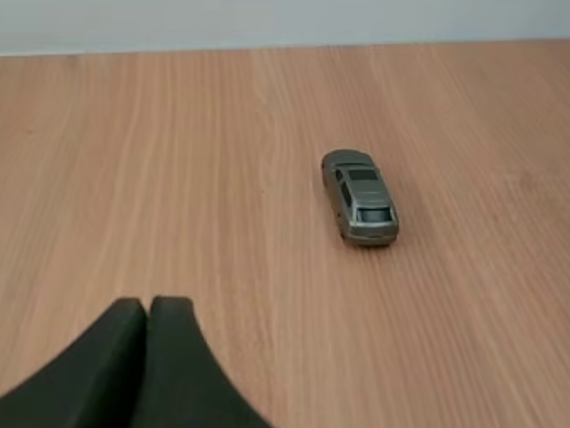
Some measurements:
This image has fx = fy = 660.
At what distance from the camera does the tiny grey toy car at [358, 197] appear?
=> 0.316 m
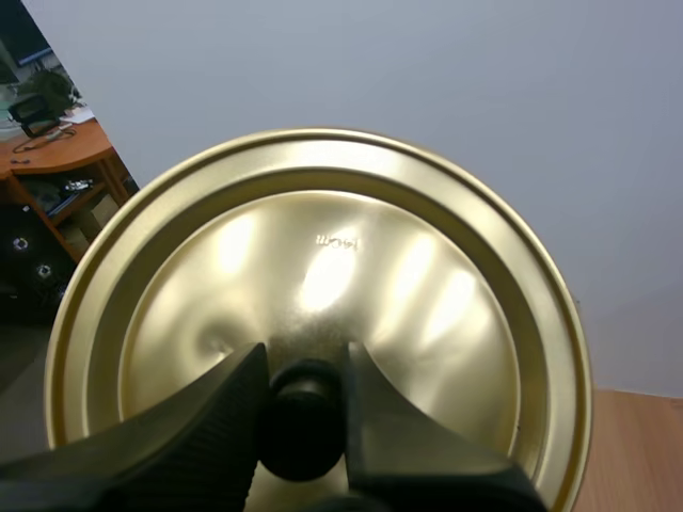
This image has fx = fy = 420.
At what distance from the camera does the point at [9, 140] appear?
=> 2.205 m
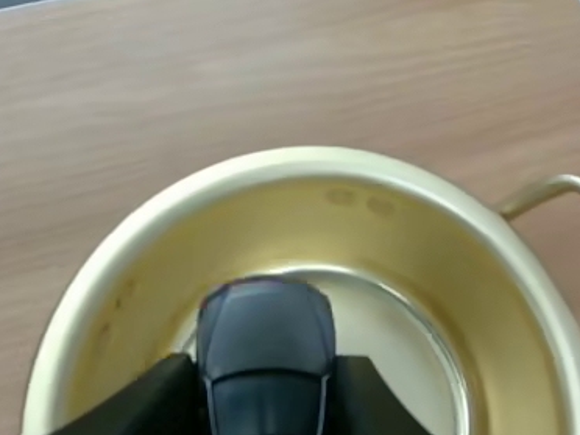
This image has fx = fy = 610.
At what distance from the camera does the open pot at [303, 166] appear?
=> 0.198 m
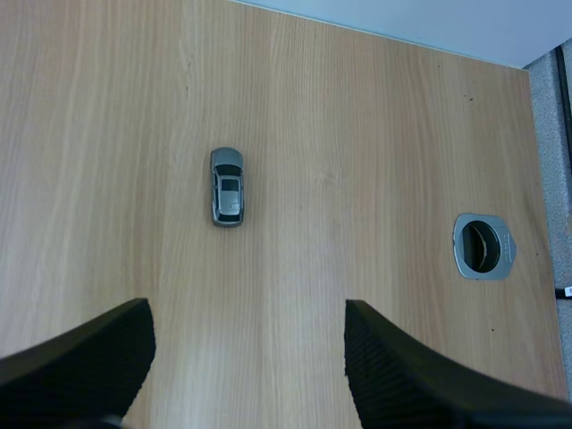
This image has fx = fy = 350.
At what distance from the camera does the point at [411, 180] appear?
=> 0.354 m
